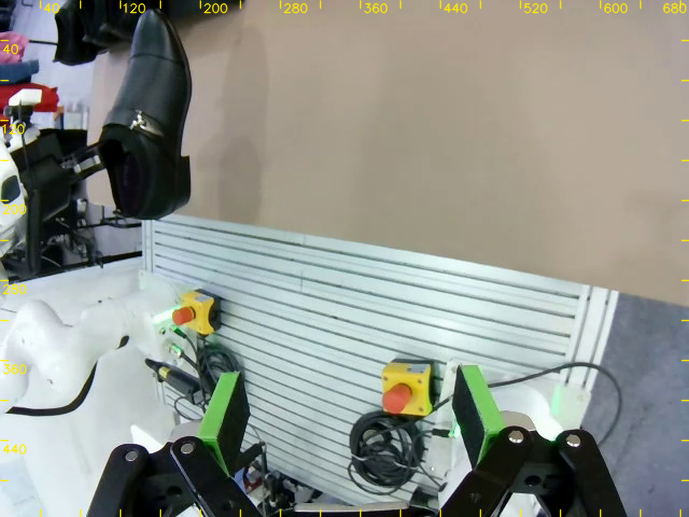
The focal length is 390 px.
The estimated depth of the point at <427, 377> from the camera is 58.4 cm.
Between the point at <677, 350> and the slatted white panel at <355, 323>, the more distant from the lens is the point at <677, 350>.
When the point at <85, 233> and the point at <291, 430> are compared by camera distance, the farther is the point at <85, 233>.
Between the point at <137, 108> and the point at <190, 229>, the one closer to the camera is the point at <137, 108>.
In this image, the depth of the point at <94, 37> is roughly 50.8 cm.
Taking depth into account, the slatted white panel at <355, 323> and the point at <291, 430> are 33.1 cm apart.
